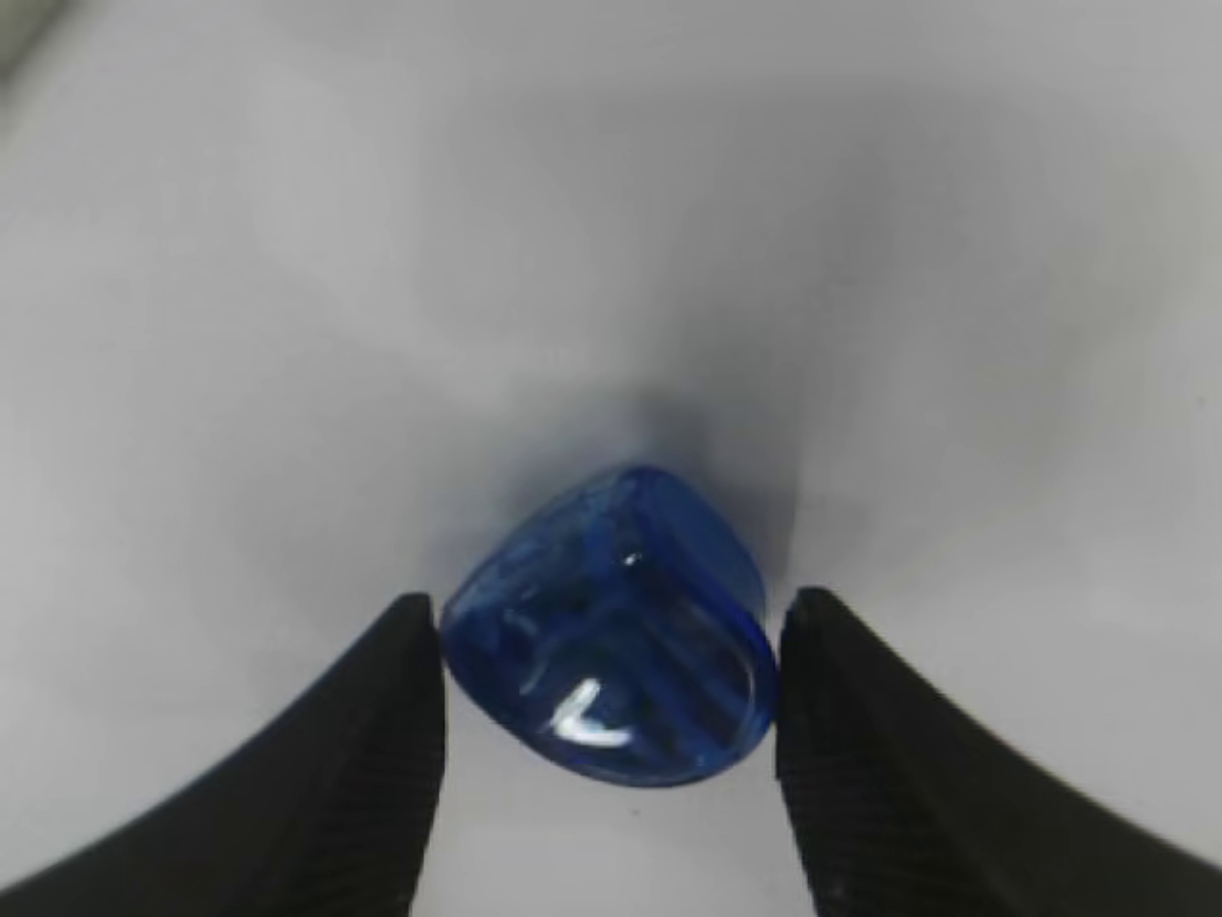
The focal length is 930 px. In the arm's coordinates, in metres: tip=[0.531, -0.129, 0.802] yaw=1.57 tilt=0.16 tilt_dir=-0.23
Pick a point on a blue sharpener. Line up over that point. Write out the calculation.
Blue sharpener: at (611, 652)
Where the gripper would land: (606, 618)
Gap right in the picture ≈ 0.001 m
Gap up in the picture ≈ 0.001 m
Picture right, in the arm's axes = (cos(yaw), sin(yaw)) = (cos(1.57), sin(1.57)) = (0.001, 1.000)
Picture up, in the arm's axes = (-sin(yaw), cos(yaw)) = (-1.000, 0.001)
Move = gap right · picture right + gap up · picture up = 0.001 · (0.001, 1.000) + 0.001 · (-1.000, 0.001) = (-0.001, 0.001) m
Target = tip + move = (0.531, -0.129) + (-0.001, 0.001) = (0.530, -0.128) m
Length of the move = √((-0.001)² + 0.001²) = 0.001 m
Lined up before the move (within 0.02 m)? 0.001 < 0.02, so yes
